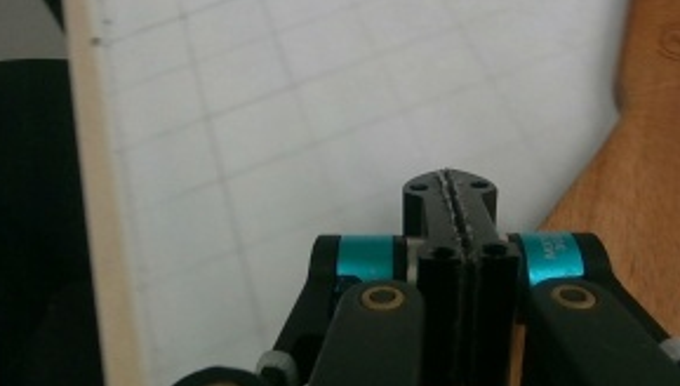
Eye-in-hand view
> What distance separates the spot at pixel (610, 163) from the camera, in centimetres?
11.1
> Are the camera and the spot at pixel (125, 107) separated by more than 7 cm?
Yes
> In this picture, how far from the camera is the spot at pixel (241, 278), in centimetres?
11.7
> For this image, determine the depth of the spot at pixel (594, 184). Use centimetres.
10.9
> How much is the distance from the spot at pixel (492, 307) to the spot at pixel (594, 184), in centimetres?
5.6
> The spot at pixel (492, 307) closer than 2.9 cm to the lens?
No
